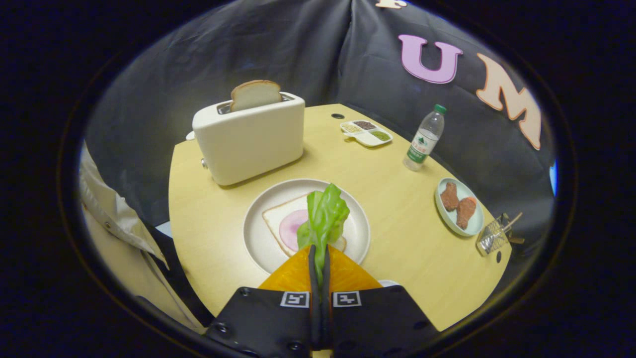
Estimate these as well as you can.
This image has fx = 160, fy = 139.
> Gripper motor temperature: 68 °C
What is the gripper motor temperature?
The gripper motor temperature is 68 °C.
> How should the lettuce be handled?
Grip it lightly so the soft leaf doesn't tear or get crushed.
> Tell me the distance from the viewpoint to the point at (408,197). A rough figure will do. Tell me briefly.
The camera is 0.36 m from the point at (408,197).
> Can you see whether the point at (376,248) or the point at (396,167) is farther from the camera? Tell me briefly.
The point at (396,167) is further away.
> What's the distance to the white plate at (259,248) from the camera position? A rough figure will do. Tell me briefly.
0.23 m or so.
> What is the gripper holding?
The gripper is holding a green lettuce leaf.
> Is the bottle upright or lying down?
The bottle is standing upright.
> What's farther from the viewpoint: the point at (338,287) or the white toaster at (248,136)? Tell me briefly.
I'd go with the white toaster at (248,136).
